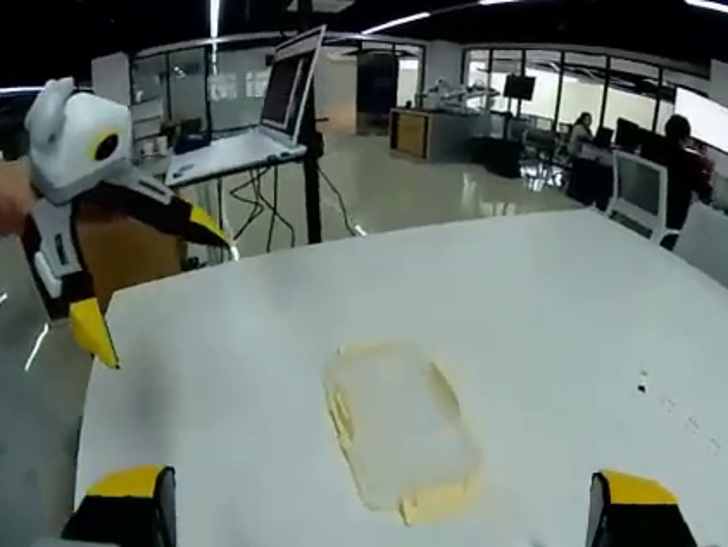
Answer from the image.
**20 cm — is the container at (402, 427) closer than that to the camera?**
No

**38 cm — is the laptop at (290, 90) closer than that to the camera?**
No

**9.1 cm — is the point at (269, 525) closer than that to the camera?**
No

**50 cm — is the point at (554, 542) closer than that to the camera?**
Yes

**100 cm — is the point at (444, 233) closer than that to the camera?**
Yes

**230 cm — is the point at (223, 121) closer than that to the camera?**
No

